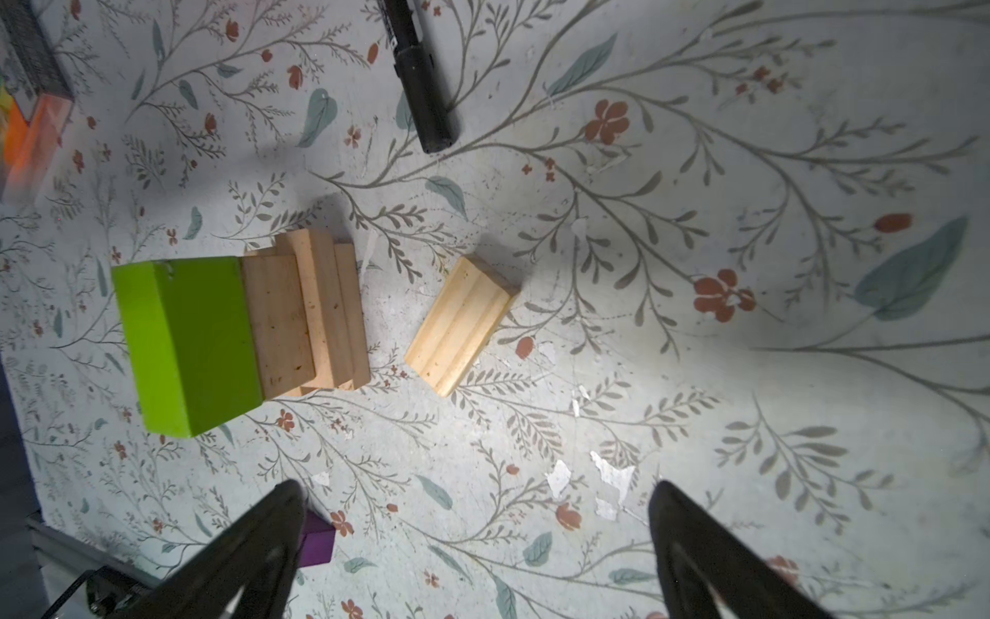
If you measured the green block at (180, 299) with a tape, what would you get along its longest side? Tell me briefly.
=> About 5.9 cm.
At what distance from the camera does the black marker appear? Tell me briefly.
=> It's about 14.8 cm away.
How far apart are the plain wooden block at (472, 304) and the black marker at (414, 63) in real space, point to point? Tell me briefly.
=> The distance is about 10.0 cm.
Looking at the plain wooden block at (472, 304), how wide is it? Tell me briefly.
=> About 3.0 cm.
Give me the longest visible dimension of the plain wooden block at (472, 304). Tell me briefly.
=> It's about 6.1 cm long.
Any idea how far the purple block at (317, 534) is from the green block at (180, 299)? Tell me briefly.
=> Estimated: 17.8 cm.
